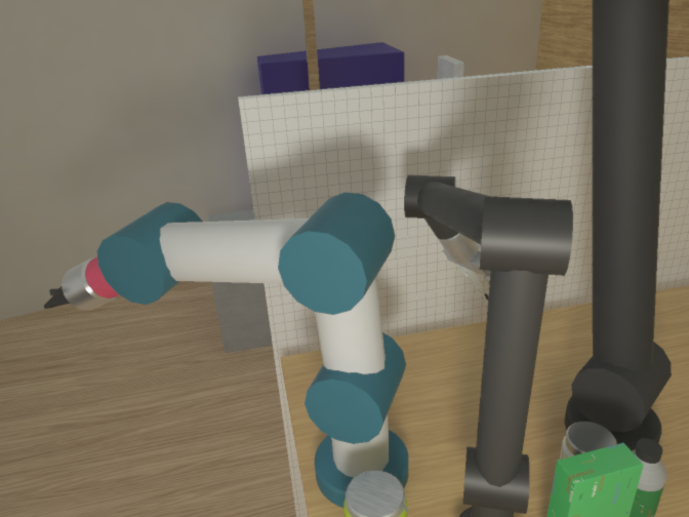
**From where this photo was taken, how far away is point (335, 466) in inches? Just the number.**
32.2

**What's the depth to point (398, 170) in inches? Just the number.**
41.1

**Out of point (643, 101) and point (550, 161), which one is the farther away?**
point (550, 161)

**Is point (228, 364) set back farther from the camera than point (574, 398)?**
yes

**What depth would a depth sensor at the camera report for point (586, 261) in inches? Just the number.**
48.7

